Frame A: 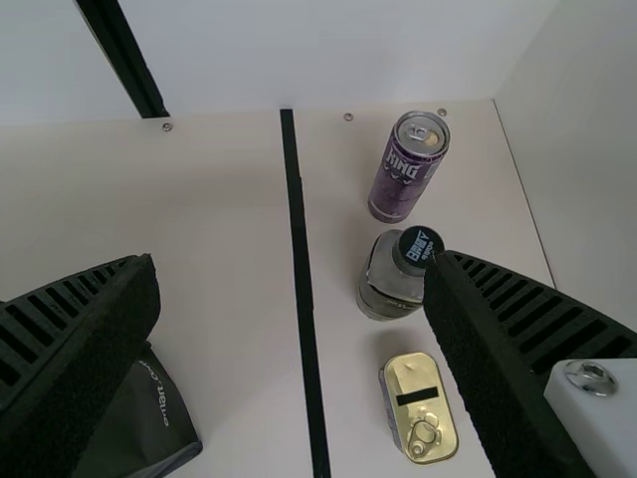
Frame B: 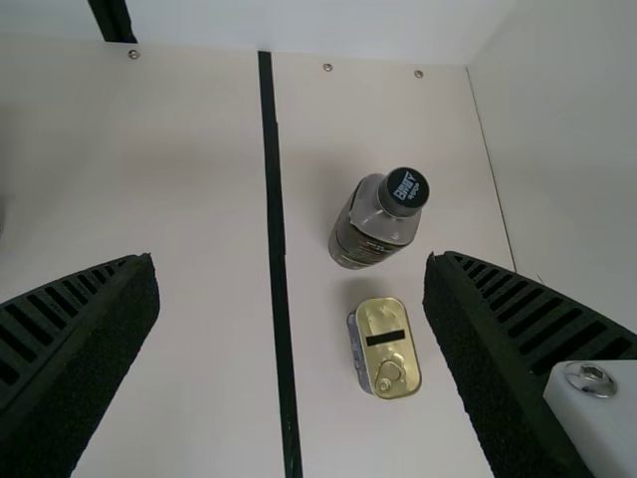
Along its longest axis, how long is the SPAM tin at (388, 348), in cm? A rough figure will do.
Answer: approx. 10 centimeters
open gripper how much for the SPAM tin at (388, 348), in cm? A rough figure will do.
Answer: approx. 6 centimeters
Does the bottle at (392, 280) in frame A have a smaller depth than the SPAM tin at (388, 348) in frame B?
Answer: yes
